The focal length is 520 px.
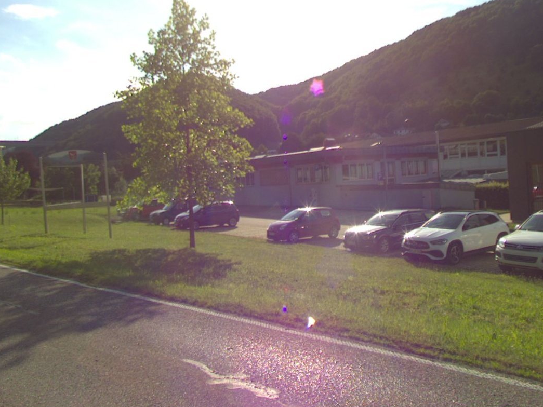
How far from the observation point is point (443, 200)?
36.7m

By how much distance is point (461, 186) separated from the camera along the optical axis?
124 ft

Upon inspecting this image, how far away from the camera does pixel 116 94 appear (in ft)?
50.2

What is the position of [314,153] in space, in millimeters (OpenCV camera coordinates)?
(3732, -4249, 44973)

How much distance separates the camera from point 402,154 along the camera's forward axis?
48.4m

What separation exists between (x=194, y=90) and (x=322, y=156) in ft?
93.4

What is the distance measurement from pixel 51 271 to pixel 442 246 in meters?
11.6

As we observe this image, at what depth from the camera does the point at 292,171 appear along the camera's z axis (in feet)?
159

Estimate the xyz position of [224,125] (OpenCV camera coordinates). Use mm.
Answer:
(-1563, -2514, 17035)

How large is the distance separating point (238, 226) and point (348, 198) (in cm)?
1234

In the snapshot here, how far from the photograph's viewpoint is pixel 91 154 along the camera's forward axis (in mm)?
21820

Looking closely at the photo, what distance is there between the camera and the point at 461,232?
55.4 ft

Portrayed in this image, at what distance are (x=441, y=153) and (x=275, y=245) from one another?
38537 mm

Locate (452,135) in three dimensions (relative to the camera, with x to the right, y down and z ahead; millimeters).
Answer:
(20216, -7422, 57289)

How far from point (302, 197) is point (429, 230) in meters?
30.5

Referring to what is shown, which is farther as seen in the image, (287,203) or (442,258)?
(287,203)

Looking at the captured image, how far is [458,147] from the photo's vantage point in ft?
176

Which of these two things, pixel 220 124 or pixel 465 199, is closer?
pixel 220 124

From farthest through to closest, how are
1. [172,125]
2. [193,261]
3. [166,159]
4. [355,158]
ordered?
[355,158]
[172,125]
[166,159]
[193,261]

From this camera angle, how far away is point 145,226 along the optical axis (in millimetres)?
35710

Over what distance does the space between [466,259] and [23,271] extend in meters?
13.9

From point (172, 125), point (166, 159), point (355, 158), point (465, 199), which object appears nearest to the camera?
point (166, 159)
